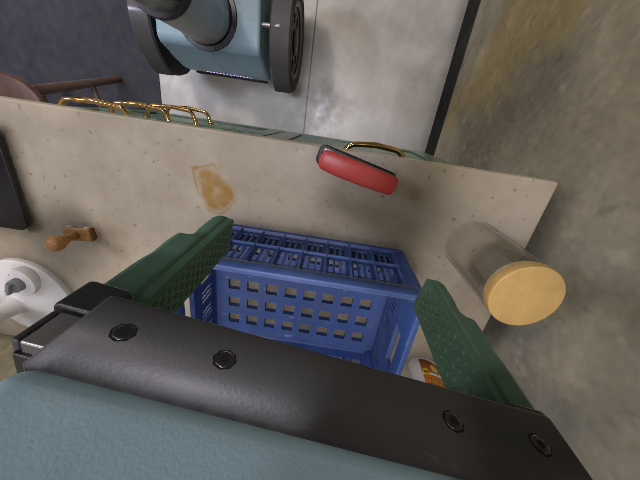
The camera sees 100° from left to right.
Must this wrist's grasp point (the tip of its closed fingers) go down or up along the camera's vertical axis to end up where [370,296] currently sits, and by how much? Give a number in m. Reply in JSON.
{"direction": "down", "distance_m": 0.110}

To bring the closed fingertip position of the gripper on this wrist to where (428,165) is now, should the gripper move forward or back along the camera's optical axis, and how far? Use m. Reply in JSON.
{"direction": "forward", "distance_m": 0.329}

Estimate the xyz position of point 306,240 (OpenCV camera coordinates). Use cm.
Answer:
(-2.6, 0.1, 51.6)

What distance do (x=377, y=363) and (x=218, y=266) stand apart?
0.40 metres

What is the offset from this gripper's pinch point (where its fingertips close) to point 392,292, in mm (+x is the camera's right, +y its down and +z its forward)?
(102, 64, 243)

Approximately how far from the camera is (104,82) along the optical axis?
46.86 inches

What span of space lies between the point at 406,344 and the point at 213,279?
1.345ft

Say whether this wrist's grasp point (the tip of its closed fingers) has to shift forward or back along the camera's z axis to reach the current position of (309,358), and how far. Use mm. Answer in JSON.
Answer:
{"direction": "back", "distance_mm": 91}

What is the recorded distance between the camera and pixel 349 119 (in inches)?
50.27

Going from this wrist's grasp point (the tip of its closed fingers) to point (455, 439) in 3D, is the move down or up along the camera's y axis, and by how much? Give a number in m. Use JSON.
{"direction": "down", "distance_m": 0.027}

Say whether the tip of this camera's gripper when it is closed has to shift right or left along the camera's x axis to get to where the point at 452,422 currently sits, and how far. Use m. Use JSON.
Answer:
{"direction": "right", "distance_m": 0.024}

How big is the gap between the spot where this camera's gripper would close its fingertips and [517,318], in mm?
379

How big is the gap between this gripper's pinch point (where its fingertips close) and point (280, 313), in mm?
509

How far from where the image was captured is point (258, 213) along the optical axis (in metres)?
0.54

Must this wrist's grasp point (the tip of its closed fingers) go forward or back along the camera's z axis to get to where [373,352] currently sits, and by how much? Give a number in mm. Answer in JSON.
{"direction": "forward", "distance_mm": 477}

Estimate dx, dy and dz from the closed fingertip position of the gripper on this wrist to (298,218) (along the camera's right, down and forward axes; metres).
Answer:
(-0.047, -0.057, 0.387)

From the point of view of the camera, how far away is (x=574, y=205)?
476mm

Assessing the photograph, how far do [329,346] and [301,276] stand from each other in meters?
0.34

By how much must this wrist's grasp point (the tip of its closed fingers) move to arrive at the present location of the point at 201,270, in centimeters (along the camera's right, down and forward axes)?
(-5.6, 0.0, -3.4)

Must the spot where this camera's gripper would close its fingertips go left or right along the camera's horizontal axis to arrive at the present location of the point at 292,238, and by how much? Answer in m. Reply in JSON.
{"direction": "left", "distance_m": 0.059}
